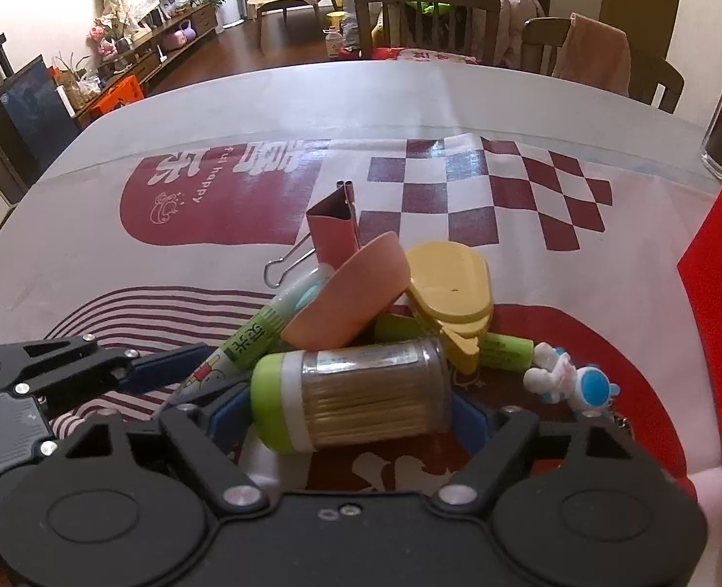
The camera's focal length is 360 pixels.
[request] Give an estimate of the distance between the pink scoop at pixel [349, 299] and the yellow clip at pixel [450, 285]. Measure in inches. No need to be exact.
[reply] 2
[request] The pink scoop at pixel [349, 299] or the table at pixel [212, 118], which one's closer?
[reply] pink scoop
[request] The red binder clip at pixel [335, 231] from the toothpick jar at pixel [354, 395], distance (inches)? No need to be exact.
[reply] 4
